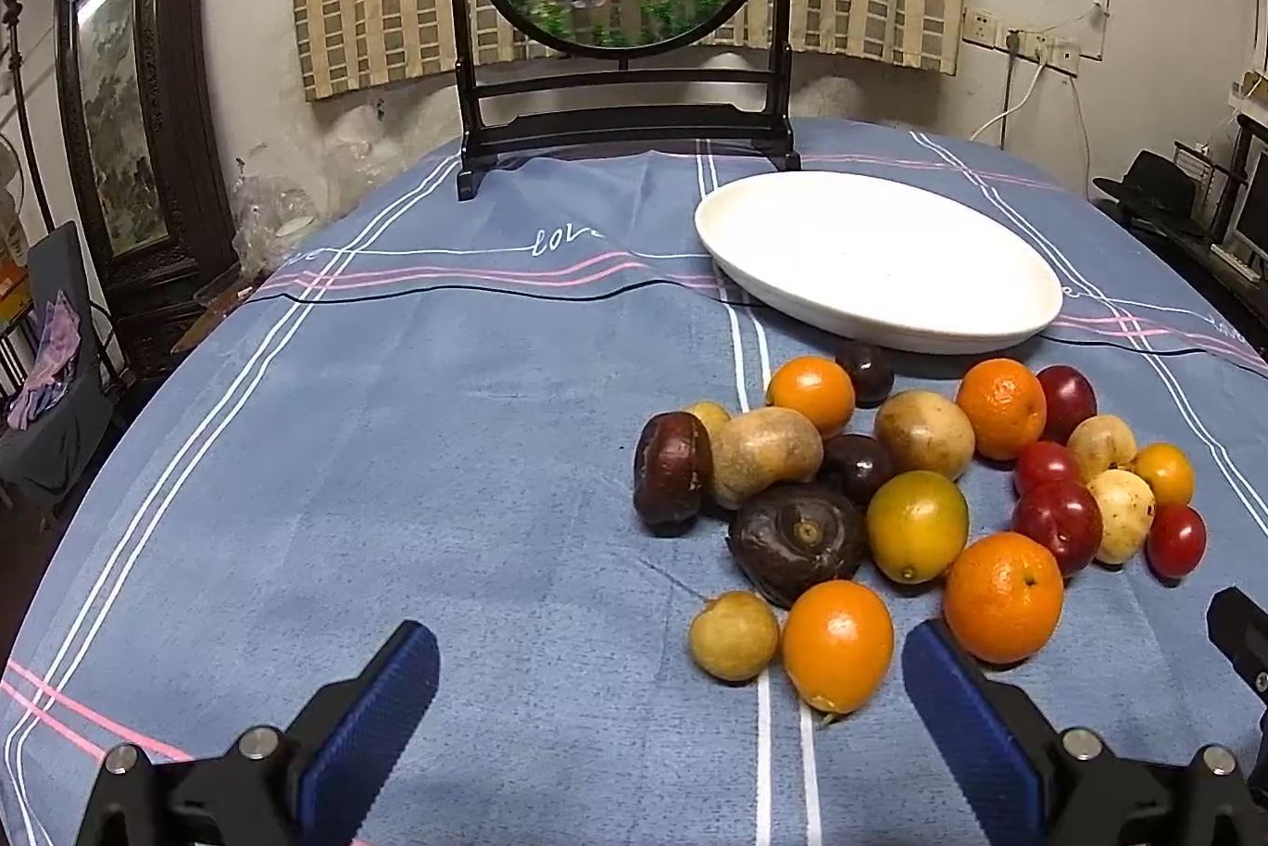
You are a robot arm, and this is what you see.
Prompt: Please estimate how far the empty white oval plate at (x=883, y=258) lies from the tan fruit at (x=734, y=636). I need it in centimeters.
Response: About 31.8 cm.

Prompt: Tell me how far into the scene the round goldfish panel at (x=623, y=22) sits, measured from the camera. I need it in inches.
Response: About 18.3 in.

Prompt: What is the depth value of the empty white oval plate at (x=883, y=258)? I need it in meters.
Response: About 0.371 m.

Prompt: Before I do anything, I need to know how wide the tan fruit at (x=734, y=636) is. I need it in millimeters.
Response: About 28 mm.

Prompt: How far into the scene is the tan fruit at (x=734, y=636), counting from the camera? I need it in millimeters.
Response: About 160 mm.

